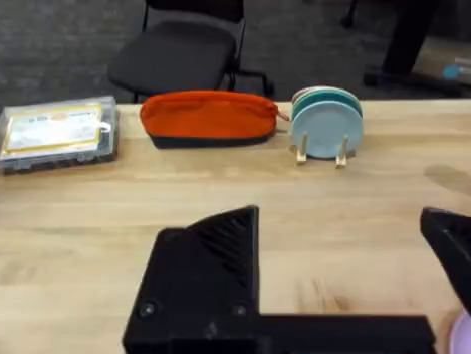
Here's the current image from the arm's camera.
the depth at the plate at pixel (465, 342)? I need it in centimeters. about 48.0 cm
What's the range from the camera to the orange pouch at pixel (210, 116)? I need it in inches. about 24.2 in
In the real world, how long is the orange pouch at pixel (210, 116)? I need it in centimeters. about 23.5 cm
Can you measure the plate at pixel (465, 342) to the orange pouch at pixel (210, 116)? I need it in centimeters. about 49.7 cm
